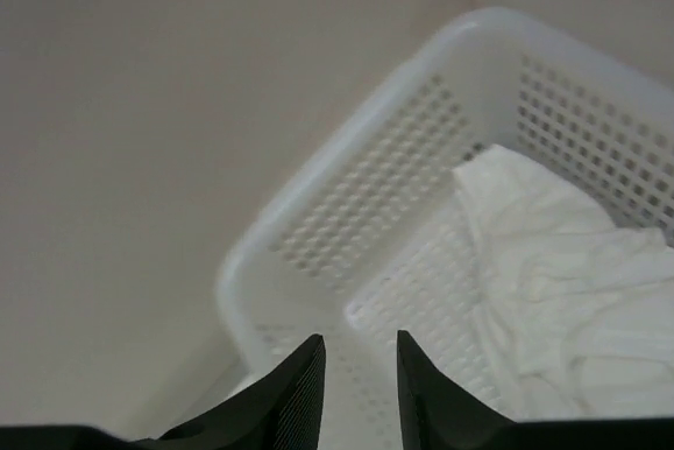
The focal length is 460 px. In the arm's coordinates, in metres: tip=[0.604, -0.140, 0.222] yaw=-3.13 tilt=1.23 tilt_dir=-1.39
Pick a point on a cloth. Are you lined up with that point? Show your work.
Cloth: at (598, 321)
Spot straight below the gripper: (495, 389)
Offset right in the image ~ 0.071 m
Offset up in the image ~ 0.036 m
Image right, in the arm's axes = (cos(yaw), sin(yaw)) = (cos(-3.13), sin(-3.13)) = (-1.000, -0.012)
Image up, in the arm's axes = (-sin(yaw), cos(yaw)) = (0.012, -1.000)
Move = offset right * image right + offset up * image up = 0.071 * (-1.000, -0.012) + 0.036 * (0.012, -1.000) = (-0.071, -0.037) m
Goal = tip + move = (0.604, -0.140) + (-0.071, -0.037) = (0.533, -0.177) m
Length of the move = sqrt((-0.071)**2 + (-0.037)**2) = 0.080 m
Lined up (within 0.02 m)? 0.080 >= 0.02, so no
